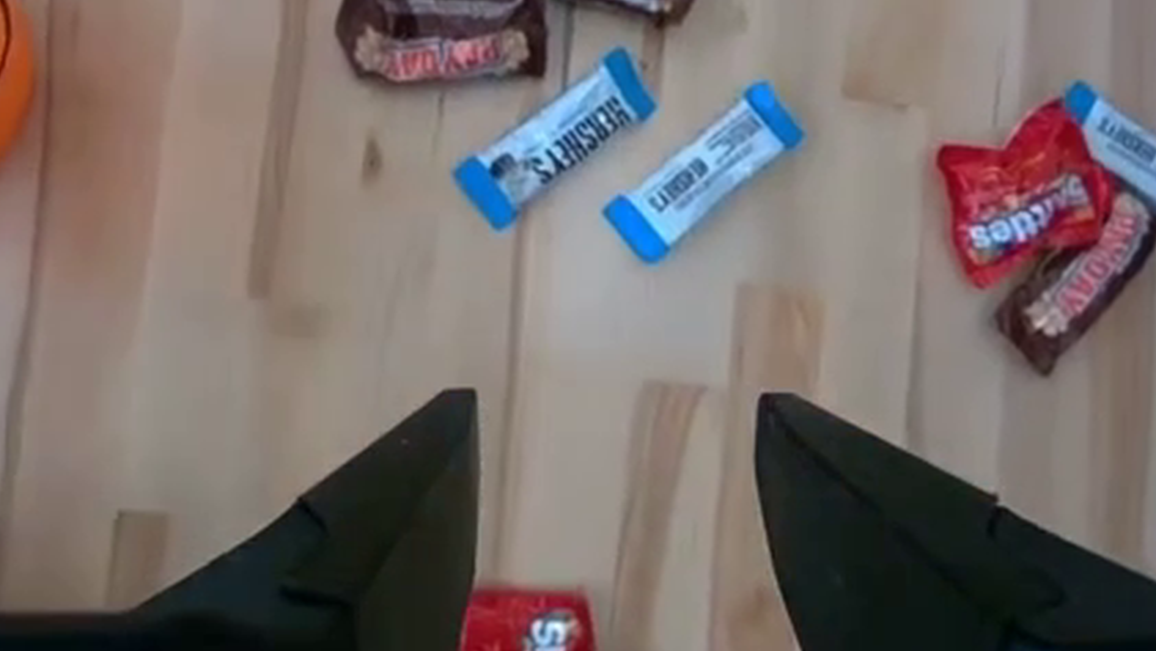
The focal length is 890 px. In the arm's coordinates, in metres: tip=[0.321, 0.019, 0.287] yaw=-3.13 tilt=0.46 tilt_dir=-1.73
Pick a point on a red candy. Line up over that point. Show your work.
Red candy: at (1031, 188)
Going straight down, the gripper lands at: (511, 388)
Gap right in the image ≈ 0.237 m
Gap up in the image ≈ 0.090 m
Image right, in the arm's axes = (cos(yaw), sin(yaw)) = (cos(-3.13), sin(-3.13)) = (-1.000, -0.012)
Image up, in the arm's axes = (-sin(yaw), cos(yaw)) = (0.012, -1.000)
Move = gap right · image right + gap up · image up = 0.237 · (-1.000, -0.012) + 0.090 · (0.012, -1.000) = (-0.236, -0.093) m
Target = tip + move = (0.321, 0.019) + (-0.236, -0.093) = (0.085, -0.074) m
Distance to move = √((-0.236)² + (-0.093)²) = 0.254 m
Lined up already (within 0.02 m)? 0.254 ≥ 0.02, so no
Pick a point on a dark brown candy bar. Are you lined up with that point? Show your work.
Dark brown candy bar: at (1055, 306)
Going straight down, the gripper lands at: (511, 388)
Gap right in the image ≈ 0.250 m
Gap up in the image ≈ 0.037 m
Image right, in the arm's axes = (cos(yaw), sin(yaw)) = (cos(-3.13), sin(-3.13)) = (-1.000, -0.012)
Image up, in the arm's axes = (-sin(yaw), cos(yaw)) = (0.012, -1.000)
Move = gap right · image right + gap up · image up = 0.250 · (-1.000, -0.012) + 0.037 · (0.012, -1.000) = (-0.250, -0.040) m
Target = tip + move = (0.321, 0.019) + (-0.250, -0.040) = (0.071, -0.021) m
Distance to move = √((-0.250)² + (-0.040)²) = 0.253 m
Lined up (within 0.02 m)? 0.253 ≥ 0.02, so no
